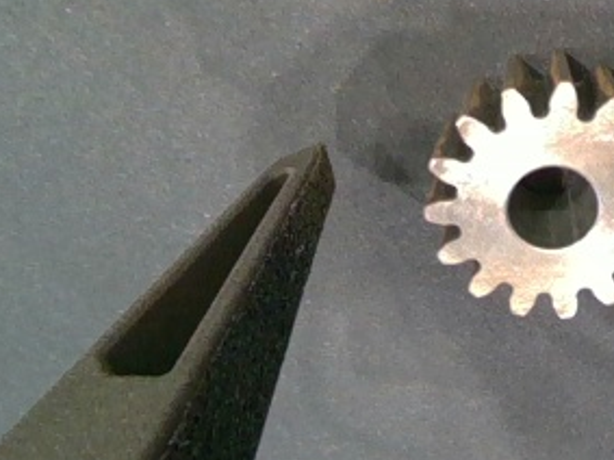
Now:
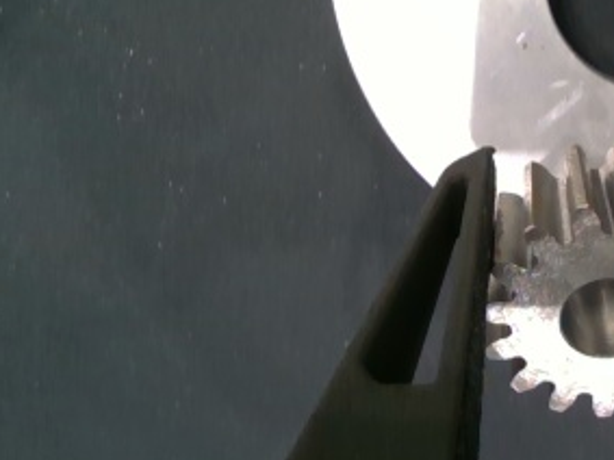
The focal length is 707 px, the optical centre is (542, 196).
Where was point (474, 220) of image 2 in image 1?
on the gripper
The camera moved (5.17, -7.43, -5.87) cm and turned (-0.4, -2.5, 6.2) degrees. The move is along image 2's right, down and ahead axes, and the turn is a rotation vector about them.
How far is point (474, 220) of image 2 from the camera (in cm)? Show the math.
Same point in image 1: it moves with the camera, so can't triangulate
Depth ~ 10.3 cm
